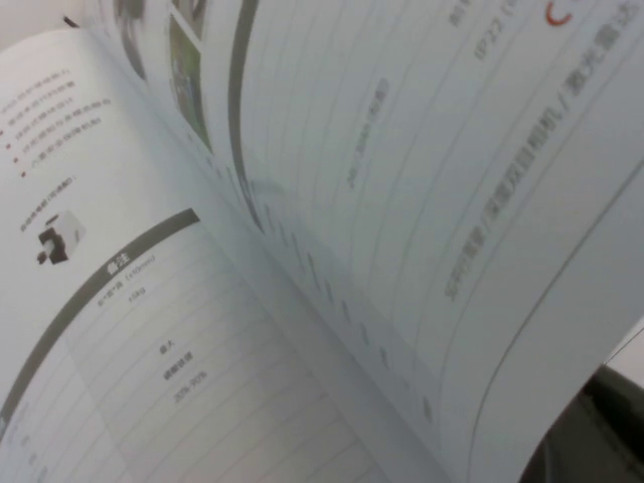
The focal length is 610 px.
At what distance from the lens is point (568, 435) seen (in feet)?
0.274

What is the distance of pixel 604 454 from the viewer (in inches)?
3.12

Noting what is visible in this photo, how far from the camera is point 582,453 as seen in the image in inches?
3.13

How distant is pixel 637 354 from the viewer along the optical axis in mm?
177

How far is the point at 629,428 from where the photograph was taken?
0.085m

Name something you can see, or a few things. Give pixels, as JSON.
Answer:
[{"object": "page", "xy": [423, 201]}]
